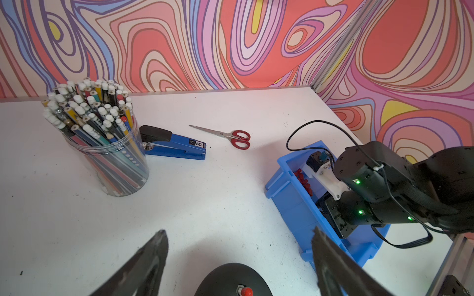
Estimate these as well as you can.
How far left/right must the TCP travel to sit in line with the pencil cup?
=> left by 182 mm
How far do the fingertips need to slide left or right to match up with the blue stapler?
=> left by 164 mm
Estimate the distance between the camera and the pencil cup.
=> 247 mm
Is the blue bin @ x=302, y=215 left or right of the gripper, and by how much?
=> right by 129 mm
Tell me the along-axis distance from the gripper's tips to the blue bin.
=> 177 mm
